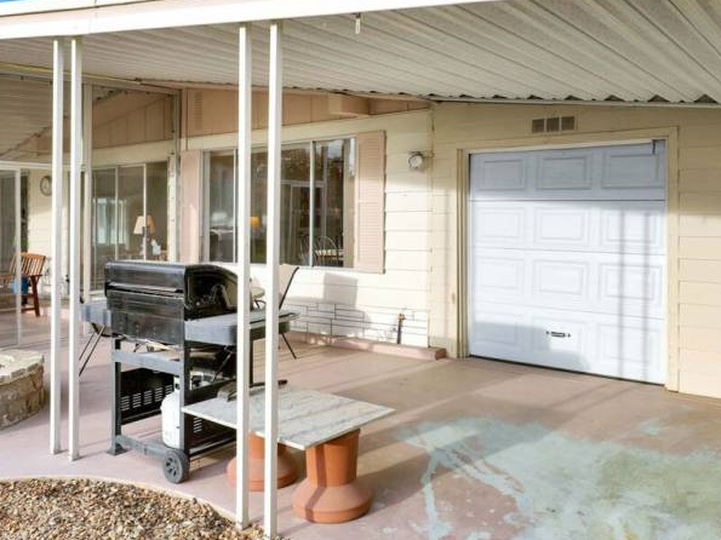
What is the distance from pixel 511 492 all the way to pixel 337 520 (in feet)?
2.96

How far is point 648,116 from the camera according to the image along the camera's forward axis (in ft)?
16.5

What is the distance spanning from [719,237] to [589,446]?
2096mm

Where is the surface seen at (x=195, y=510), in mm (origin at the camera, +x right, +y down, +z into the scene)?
(-742, 1084, 2897)

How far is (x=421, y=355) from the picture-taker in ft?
20.6

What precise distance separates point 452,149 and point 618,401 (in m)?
2.82

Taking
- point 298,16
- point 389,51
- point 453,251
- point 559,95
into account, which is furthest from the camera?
point 453,251

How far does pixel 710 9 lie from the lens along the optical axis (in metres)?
2.36

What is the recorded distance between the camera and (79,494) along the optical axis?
10.2ft

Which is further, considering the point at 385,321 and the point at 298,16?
the point at 385,321

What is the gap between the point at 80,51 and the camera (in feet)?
11.4

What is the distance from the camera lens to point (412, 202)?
6501 mm

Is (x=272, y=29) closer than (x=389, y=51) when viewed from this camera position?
Yes

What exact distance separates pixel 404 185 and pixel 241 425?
4.20m

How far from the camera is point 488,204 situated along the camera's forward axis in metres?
6.14

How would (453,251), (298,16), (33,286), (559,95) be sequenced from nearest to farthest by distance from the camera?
1. (298,16)
2. (559,95)
3. (453,251)
4. (33,286)

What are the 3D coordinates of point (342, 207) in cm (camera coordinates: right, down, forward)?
(-20, -69, 706)

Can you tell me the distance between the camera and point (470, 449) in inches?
146

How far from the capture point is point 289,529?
2.71m

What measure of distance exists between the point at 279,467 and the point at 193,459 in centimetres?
49

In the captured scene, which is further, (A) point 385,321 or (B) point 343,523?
(A) point 385,321

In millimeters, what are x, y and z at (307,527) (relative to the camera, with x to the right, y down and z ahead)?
(-226, 1097, 2725)

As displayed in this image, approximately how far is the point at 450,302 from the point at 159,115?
16.6 feet
